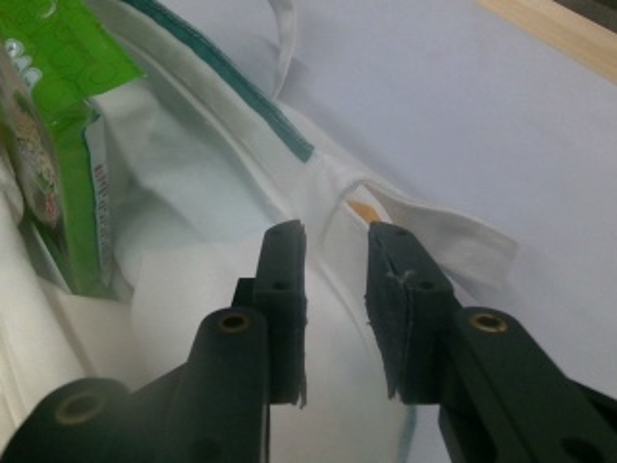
| range to the surface at (440, 155) | 25.5 centimetres. |
| camera range gap the surface at (596, 45) over the surface at (511, 168) | 5.2 centimetres. |
| depth at the surface at (288, 433) | 18.0 centimetres. |
